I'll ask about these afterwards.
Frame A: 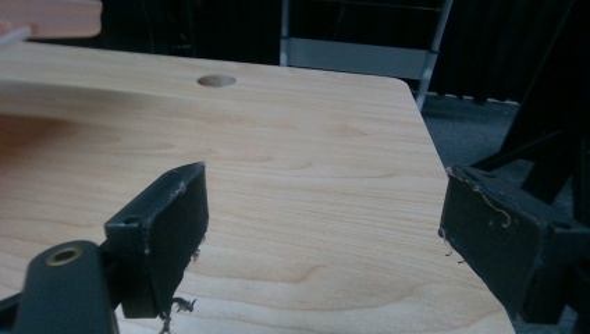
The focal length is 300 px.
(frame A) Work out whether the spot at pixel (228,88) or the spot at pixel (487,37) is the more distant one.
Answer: spot at pixel (487,37)
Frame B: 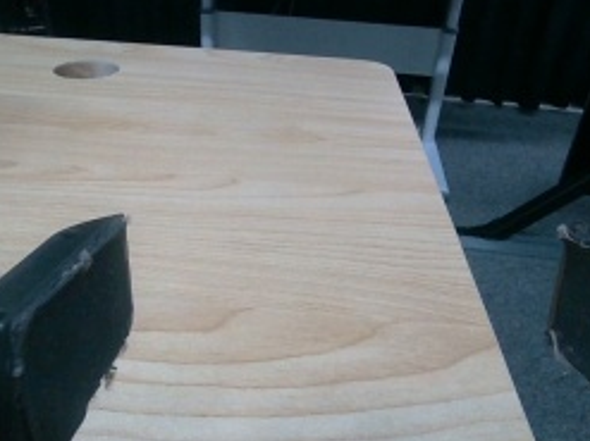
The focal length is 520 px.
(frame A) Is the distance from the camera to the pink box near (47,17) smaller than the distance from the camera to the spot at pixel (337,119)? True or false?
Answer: True
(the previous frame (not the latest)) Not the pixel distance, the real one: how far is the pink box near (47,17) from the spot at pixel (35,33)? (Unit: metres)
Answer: 0.015
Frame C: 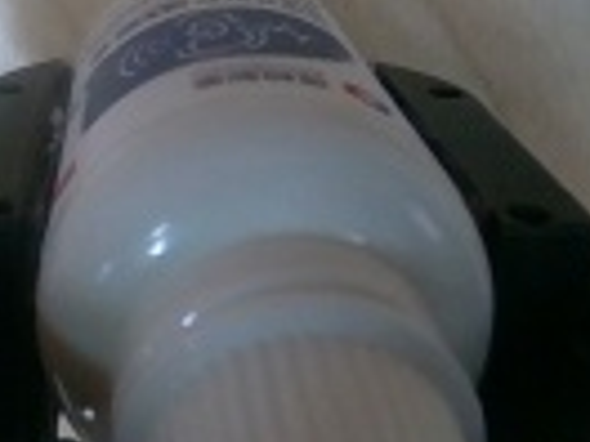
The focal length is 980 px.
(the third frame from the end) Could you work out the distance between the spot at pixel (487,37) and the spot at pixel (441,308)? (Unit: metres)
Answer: 1.988
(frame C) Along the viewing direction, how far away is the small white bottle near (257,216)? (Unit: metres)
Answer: 0.068
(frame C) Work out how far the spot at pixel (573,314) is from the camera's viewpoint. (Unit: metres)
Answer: 0.081
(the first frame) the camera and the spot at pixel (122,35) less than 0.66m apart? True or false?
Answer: False
